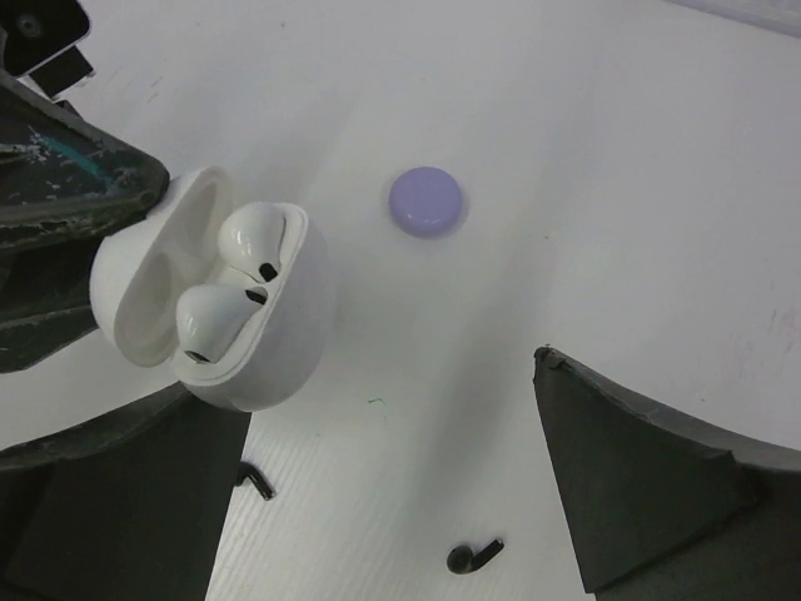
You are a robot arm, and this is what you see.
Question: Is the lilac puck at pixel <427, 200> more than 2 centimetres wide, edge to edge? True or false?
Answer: true

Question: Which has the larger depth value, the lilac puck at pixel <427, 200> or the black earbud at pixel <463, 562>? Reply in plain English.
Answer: The lilac puck lies farther out.

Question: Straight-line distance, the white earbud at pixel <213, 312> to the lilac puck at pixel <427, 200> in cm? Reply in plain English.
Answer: Somewhere around 24.8 centimetres.

